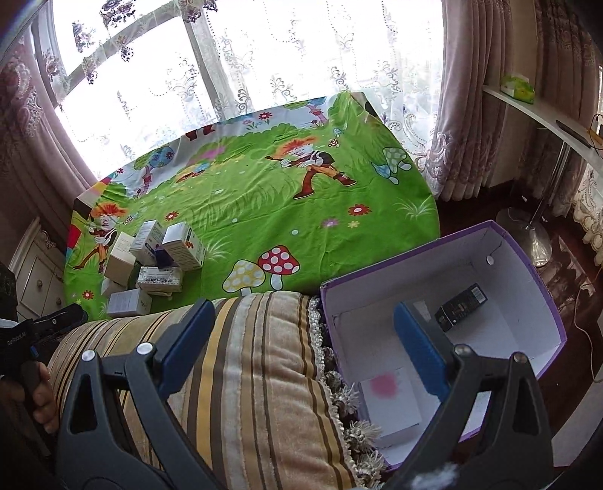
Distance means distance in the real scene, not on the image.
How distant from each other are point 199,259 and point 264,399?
0.858ft

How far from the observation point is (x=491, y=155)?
0.877 metres

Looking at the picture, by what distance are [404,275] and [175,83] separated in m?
0.903

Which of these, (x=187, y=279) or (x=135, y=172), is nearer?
(x=187, y=279)

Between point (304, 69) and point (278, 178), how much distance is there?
1.583 ft

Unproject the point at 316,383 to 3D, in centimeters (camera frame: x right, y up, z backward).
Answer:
(0.8, -12.0, -15.9)

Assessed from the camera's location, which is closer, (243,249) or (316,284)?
(316,284)

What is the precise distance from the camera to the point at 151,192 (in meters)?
0.589

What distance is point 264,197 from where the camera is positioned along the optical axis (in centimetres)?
43.9

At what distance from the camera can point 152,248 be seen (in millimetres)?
330

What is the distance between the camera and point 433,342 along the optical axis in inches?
2.85

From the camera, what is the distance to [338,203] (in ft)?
1.264

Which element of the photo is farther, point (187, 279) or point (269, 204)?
point (269, 204)

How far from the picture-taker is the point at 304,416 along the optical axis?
0.121 meters

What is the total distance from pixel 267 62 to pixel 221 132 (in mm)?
290

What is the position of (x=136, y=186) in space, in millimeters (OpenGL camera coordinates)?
(-566, 159, -618)

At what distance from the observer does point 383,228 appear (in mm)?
329

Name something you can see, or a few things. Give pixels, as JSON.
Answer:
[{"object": "purple bin", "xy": [528, 264]}]
